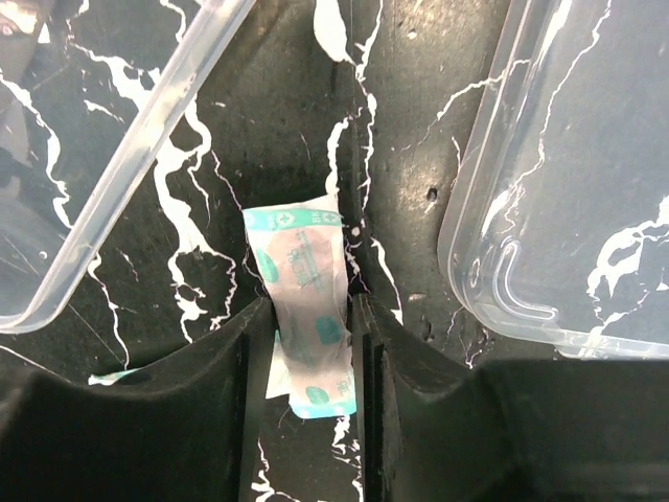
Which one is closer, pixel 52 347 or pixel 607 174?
pixel 607 174

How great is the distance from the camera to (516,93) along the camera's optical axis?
0.118 m

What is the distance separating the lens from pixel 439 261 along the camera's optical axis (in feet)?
0.471

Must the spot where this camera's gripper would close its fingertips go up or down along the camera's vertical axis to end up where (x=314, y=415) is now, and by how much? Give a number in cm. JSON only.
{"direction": "down", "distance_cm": 4.6}

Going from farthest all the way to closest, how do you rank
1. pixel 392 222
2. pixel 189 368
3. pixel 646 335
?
pixel 646 335 → pixel 392 222 → pixel 189 368

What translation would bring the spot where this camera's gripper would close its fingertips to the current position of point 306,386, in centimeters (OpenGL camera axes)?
(-0.3, -3.2, -0.4)

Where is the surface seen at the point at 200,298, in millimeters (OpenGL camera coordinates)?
(-50, -16, -151)

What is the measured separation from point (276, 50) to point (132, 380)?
0.299ft

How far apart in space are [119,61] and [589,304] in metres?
0.175

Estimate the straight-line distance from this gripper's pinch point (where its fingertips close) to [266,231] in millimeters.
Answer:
35

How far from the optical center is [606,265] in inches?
5.67

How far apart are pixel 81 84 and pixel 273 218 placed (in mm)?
67

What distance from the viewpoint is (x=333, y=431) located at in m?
0.183

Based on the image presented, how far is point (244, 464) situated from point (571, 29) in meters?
0.138

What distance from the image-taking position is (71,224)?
0.136 metres

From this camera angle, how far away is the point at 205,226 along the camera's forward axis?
0.452ft

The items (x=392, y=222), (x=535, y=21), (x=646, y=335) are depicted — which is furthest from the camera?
(x=646, y=335)

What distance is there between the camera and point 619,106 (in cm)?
12.0

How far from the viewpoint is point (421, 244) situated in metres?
0.141

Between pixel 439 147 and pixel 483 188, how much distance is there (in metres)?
0.020

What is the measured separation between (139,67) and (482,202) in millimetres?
110

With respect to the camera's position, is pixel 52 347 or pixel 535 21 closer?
pixel 535 21

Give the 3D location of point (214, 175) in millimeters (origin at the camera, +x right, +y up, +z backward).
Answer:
(-38, 25, -130)

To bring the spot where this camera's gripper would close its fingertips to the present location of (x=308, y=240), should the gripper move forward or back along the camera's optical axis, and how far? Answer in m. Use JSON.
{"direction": "back", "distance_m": 0.019}

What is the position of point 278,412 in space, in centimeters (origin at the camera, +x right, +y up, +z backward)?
(-2.4, -6.8, -17.7)

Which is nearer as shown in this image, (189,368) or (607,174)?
(189,368)

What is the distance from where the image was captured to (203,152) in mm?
126
